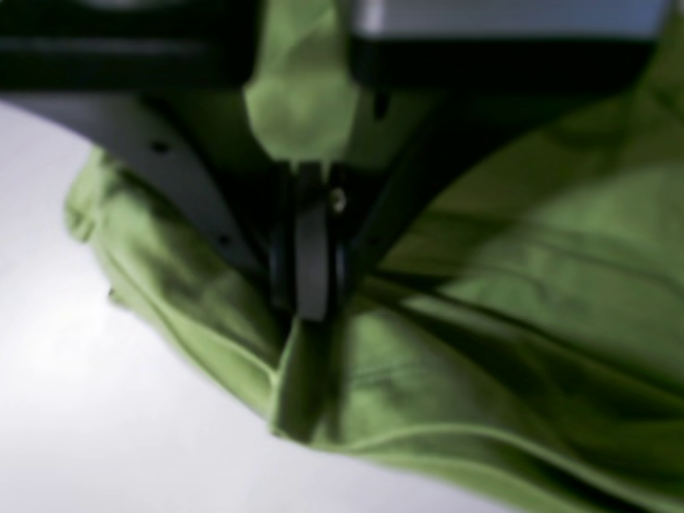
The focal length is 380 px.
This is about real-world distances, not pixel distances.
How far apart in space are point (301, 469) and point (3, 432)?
115 millimetres

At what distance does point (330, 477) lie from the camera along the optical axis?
0.134m

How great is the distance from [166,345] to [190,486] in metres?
0.051

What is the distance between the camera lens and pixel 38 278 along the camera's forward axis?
0.140 meters

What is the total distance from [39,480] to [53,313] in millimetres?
62

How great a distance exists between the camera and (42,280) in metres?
0.140

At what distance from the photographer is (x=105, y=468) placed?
13.3 cm

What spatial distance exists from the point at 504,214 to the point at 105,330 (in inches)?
5.97

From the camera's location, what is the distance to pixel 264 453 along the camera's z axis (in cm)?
13.4

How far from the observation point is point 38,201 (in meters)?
0.143

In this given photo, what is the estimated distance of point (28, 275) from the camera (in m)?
0.140

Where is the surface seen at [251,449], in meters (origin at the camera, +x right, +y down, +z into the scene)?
(-0.032, 0.069, 0.134)

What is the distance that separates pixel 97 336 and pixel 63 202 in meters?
0.055

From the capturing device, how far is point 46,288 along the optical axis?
14.0 cm

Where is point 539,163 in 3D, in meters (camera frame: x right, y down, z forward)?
(0.067, -0.032, 0.140)

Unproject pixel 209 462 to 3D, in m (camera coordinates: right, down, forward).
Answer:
(-0.048, 0.074, 0.134)

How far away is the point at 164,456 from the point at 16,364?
0.224ft

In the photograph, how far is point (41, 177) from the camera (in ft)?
0.472
